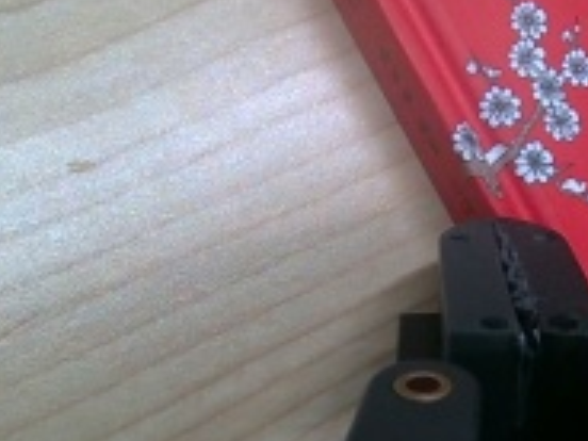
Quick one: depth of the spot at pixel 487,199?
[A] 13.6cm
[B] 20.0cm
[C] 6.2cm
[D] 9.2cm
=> [D]
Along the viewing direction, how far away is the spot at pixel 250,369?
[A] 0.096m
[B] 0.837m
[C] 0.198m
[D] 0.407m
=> [A]
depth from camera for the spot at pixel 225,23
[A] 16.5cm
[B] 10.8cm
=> [B]
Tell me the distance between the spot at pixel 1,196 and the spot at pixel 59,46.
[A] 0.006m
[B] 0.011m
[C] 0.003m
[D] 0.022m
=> [D]
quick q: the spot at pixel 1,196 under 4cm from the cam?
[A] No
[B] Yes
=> [A]
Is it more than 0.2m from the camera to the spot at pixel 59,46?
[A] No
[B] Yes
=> [A]
